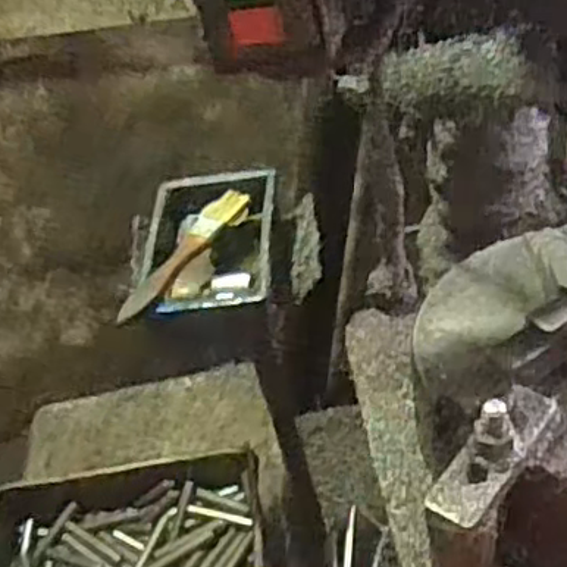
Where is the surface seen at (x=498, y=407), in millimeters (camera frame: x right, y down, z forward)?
(104, 60, 422)

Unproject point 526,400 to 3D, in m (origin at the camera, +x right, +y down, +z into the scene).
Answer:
(0.130, 0.062, 0.464)

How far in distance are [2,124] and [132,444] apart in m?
0.609

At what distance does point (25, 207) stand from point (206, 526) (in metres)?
0.834

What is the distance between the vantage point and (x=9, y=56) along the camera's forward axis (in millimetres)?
1335

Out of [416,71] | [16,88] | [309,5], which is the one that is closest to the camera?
[309,5]

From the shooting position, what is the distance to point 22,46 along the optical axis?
1322 mm

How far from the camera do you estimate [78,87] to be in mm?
1388

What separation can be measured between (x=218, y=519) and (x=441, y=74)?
1.786 feet

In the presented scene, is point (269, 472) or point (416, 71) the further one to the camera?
point (269, 472)

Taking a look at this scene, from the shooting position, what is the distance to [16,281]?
5.463 ft

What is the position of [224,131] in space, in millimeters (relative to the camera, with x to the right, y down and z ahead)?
(-94, -242, 1414)

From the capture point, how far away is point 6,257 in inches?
63.76

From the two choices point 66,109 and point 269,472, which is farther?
point 66,109

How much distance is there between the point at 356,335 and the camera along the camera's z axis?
25.89 inches

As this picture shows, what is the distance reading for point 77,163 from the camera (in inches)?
59.36

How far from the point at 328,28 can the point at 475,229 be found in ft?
1.113

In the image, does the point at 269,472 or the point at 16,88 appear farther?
the point at 16,88

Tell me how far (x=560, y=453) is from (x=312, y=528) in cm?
53.7

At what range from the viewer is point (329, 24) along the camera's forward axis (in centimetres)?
40.3

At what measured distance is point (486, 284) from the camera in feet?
1.857

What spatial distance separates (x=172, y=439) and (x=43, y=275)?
666 millimetres

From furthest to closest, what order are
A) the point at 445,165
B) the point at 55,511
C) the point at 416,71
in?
the point at 55,511
the point at 445,165
the point at 416,71
